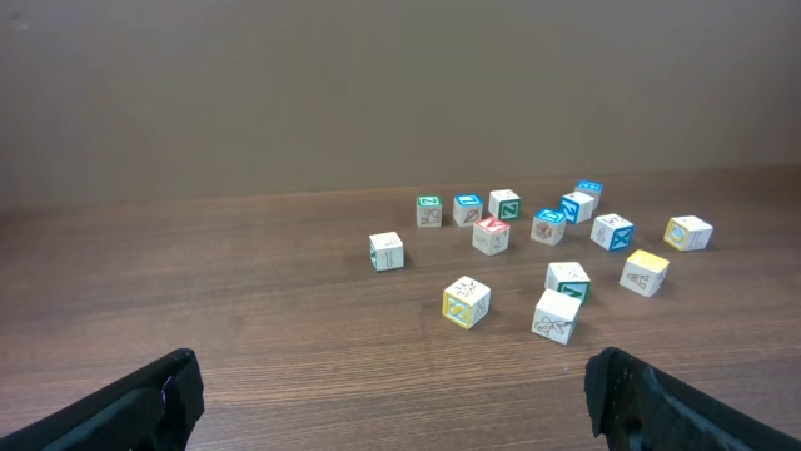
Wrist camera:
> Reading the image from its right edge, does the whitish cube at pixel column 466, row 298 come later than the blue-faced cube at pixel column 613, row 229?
yes
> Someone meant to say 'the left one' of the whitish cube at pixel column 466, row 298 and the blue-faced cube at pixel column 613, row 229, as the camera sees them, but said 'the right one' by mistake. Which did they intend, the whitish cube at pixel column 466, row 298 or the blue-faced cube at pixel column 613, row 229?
the whitish cube
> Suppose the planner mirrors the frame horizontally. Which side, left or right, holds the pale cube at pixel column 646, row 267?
left
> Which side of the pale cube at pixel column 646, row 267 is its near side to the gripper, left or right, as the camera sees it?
left
